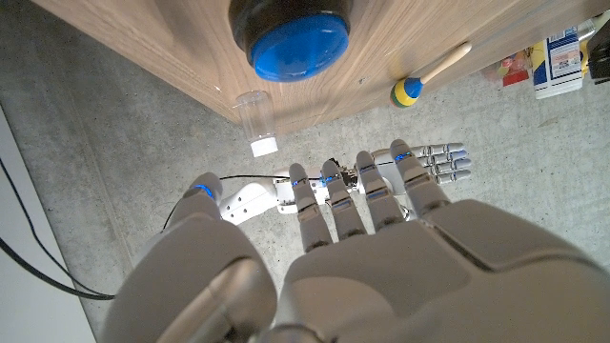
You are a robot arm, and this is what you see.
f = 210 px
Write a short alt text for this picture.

Robot hands beside a table with assorted items

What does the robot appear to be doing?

Probably reaching for items on the table

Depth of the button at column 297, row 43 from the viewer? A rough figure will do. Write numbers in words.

Fourteen centimetres.

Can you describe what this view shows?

A grey robotic hand reaches out above a concrete floor, with another robot hand visible beyond its fingers. Near the edge of a wooden surface are a blue dome on a dark base, a clear bottle with a white cap and a maraca-like object with a wooden handle. Some colourful packages sit off to the right, and black cables run along the left.

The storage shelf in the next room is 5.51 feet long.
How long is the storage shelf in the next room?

5.51 feet

